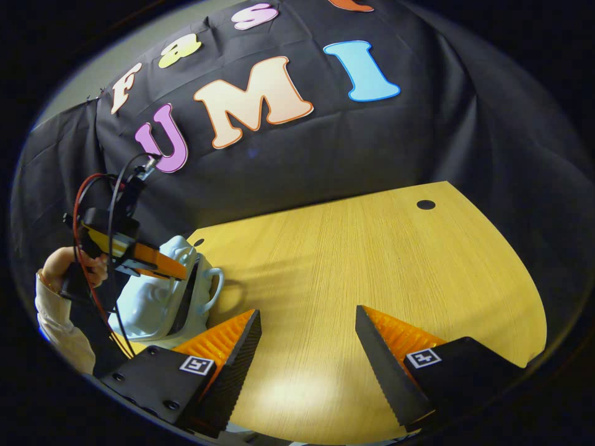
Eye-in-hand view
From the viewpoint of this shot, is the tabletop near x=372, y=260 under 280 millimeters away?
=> No.
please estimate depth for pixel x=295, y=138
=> 55.8 centimeters.
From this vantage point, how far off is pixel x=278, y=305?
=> 36.3 centimeters.
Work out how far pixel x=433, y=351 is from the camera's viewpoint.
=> 5.9 centimeters.
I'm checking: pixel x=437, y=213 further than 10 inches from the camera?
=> Yes.
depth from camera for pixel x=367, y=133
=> 51.4 centimeters.
